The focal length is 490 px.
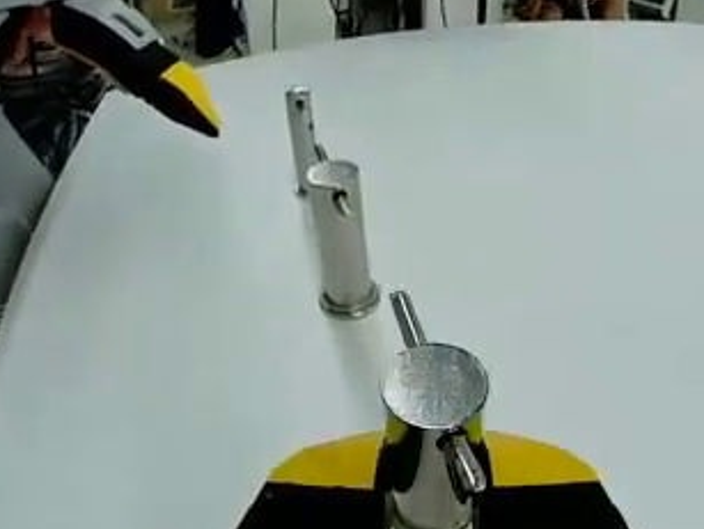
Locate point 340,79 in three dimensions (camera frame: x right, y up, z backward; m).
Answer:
(-0.014, 0.180, -0.449)

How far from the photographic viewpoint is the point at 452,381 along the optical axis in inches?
3.57

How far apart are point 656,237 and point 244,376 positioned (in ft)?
0.71

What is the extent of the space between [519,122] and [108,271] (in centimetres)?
30.1

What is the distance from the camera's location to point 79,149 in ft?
1.28

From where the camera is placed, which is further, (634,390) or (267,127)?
(267,127)

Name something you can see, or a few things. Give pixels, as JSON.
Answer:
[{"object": "end short upright steel pin", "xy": [434, 420]}]

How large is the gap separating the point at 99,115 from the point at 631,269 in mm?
506

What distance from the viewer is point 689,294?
190 mm

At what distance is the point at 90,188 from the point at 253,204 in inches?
5.73

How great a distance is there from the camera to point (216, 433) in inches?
6.55

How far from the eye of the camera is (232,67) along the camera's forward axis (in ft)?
1.73

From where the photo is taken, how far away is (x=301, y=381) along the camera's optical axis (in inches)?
7.17

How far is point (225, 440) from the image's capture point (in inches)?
6.44

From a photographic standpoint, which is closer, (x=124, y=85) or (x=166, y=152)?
(x=124, y=85)

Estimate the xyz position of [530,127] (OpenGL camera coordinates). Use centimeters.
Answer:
(13.3, 10.2, -33.6)

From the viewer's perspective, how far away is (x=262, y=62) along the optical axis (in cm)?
52.6

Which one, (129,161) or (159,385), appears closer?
(159,385)
